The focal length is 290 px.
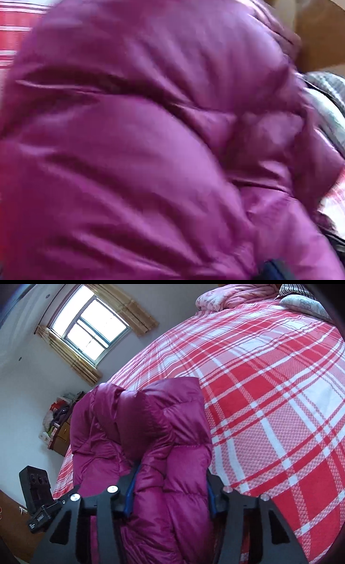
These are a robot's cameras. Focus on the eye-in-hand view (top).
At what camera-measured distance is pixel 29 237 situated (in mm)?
78

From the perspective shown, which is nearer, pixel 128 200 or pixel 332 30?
pixel 128 200

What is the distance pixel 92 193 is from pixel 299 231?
3.55 inches

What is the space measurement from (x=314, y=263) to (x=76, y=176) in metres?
0.103

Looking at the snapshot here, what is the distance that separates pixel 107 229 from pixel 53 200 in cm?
1.8

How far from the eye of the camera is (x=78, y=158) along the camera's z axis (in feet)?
0.280

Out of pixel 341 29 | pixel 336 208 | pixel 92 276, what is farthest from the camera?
pixel 341 29

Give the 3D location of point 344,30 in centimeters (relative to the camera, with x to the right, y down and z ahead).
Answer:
(72.9, -48.0, 102.4)

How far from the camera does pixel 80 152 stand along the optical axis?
86 mm

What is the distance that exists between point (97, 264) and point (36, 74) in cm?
6.9

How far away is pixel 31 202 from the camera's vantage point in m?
0.081

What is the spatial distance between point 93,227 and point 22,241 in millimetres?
24

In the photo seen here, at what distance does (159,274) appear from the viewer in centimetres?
7.9

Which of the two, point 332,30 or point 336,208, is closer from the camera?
point 336,208

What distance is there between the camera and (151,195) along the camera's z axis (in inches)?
3.32

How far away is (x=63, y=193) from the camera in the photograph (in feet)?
0.266

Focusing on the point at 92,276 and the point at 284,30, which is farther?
the point at 284,30

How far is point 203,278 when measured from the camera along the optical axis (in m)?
0.086

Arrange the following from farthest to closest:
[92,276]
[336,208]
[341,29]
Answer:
1. [341,29]
2. [336,208]
3. [92,276]

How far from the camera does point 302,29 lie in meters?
1.182

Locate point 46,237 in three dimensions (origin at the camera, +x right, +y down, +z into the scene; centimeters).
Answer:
(-3.7, 2.8, 7.6)

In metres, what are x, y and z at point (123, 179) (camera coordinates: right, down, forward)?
(-0.014, 0.011, 0.084)

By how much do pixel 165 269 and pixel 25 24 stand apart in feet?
0.977
